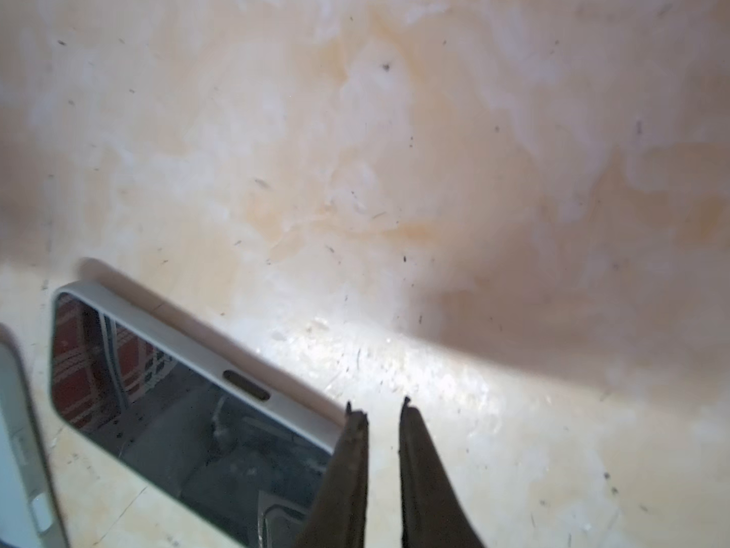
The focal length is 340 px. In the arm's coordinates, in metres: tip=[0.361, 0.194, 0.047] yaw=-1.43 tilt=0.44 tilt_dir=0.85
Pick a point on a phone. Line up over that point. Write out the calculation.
Phone: at (215, 438)
Where the gripper would land: (403, 381)
Error right in the image ≈ -0.080 m
Error up in the image ≈ -0.033 m
Image right, in the arm's axes = (cos(yaw), sin(yaw)) = (cos(-1.43), sin(-1.43)) = (0.140, -0.990)
Image up, in the arm's axes = (-sin(yaw), cos(yaw)) = (0.990, 0.140)
Move = error right · image right + error up · image up = -0.080 · (0.140, -0.990) + (-0.033) · (0.990, 0.140) = (-0.044, 0.075) m
Goal = tip + move = (0.361, 0.194) + (-0.044, 0.075) = (0.317, 0.269) m
Distance to move = √((-0.044)² + 0.075²) = 0.087 m
Lined up already (within 0.02 m)? 0.087 ≥ 0.02, so no
